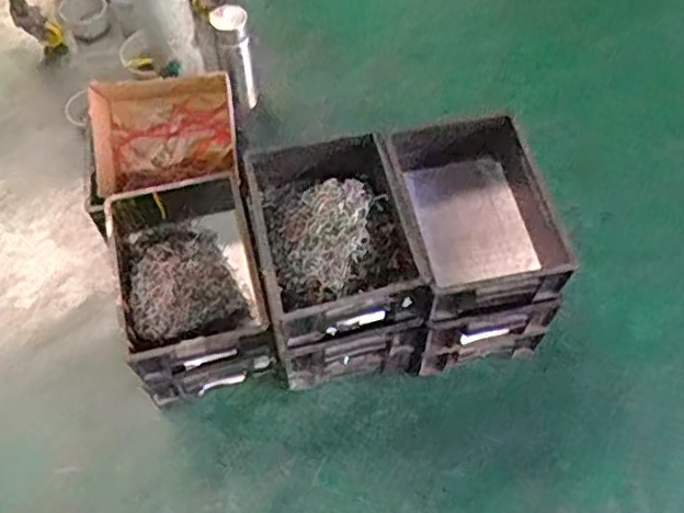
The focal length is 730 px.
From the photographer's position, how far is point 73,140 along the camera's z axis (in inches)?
68.40

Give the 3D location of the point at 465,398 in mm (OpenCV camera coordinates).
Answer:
(241, 277, 1434)

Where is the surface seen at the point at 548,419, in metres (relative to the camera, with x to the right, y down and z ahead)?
(0.408, 0.321, 1.449)

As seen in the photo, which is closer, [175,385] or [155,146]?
[175,385]

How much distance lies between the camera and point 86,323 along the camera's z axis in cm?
147.7

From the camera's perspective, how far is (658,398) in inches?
58.62

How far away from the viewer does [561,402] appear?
57.65 inches

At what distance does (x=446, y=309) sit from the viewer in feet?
3.961

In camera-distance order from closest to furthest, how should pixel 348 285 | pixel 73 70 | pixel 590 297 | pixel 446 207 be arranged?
pixel 348 285 → pixel 446 207 → pixel 590 297 → pixel 73 70

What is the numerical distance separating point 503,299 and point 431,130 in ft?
1.139

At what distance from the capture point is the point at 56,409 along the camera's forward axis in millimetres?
1396

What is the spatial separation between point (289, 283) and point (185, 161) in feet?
1.715

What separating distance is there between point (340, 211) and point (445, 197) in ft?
0.737

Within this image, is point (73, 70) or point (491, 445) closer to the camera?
point (491, 445)

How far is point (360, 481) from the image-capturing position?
4.414 ft

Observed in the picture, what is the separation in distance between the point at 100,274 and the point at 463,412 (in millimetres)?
786

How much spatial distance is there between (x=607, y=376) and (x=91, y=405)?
3.345ft

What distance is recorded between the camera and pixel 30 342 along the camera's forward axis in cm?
147.9

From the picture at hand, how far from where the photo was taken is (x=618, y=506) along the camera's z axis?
4.558 feet

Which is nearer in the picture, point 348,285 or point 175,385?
point 348,285

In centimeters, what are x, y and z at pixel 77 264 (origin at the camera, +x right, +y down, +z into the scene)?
(-55.5, 1.7, 153.7)

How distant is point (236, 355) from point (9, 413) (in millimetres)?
476

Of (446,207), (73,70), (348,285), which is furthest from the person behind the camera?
(73,70)
